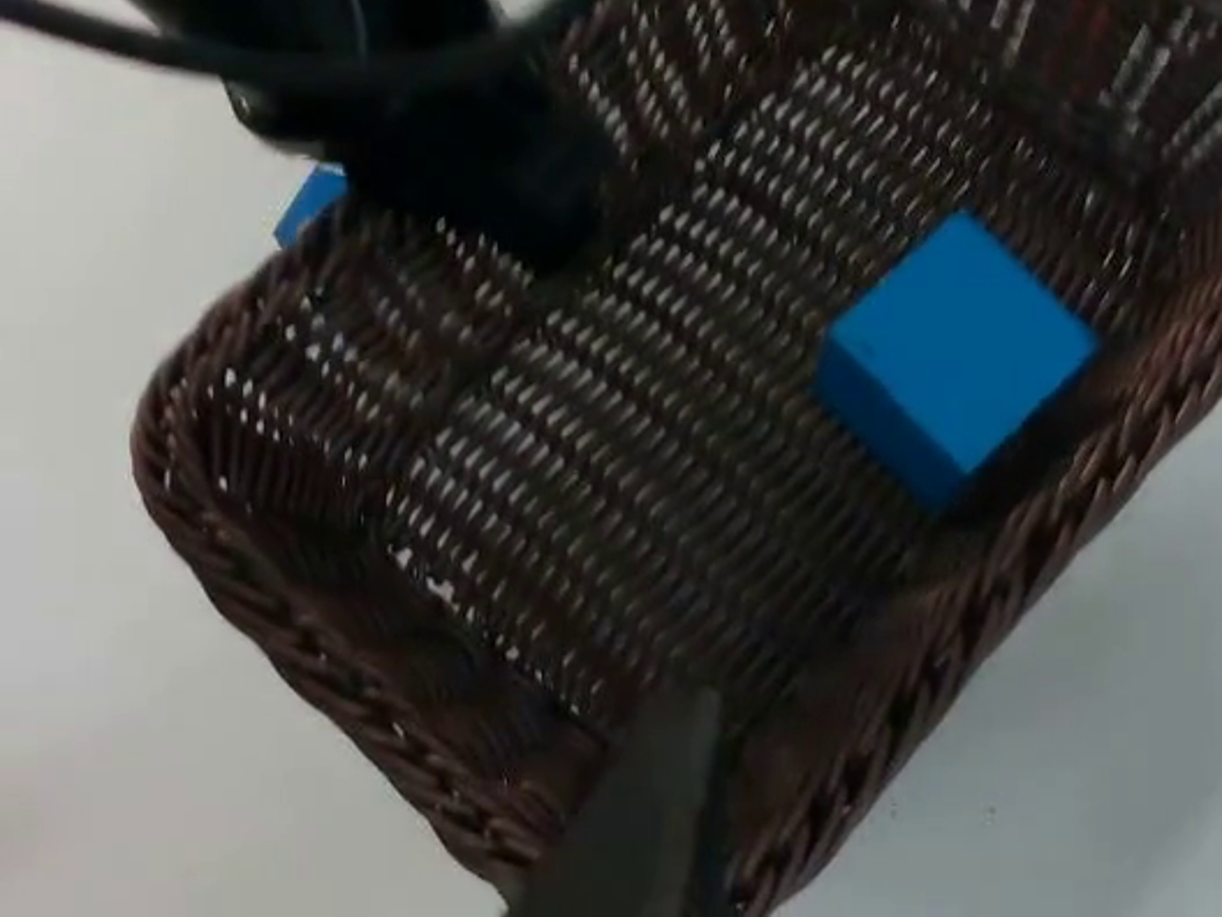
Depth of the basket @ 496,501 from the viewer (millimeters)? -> approximately 426 millimeters
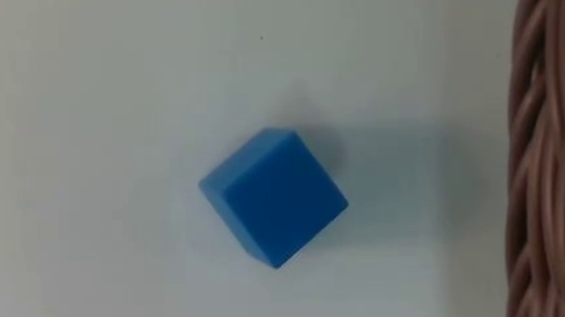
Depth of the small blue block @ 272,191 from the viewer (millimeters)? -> approximately 244 millimeters
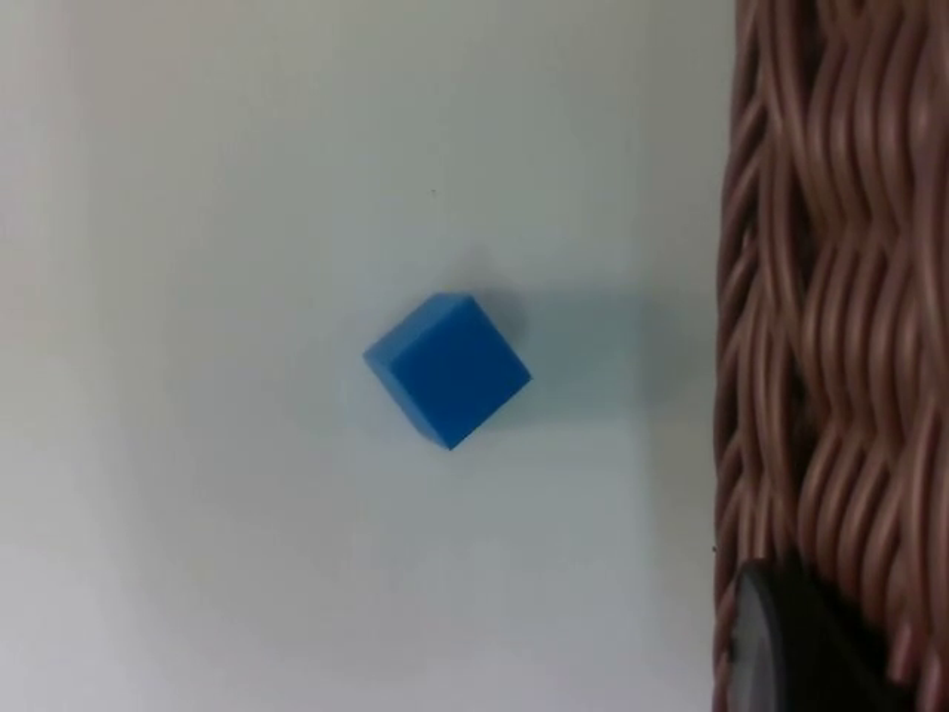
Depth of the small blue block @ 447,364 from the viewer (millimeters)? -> approximately 243 millimeters
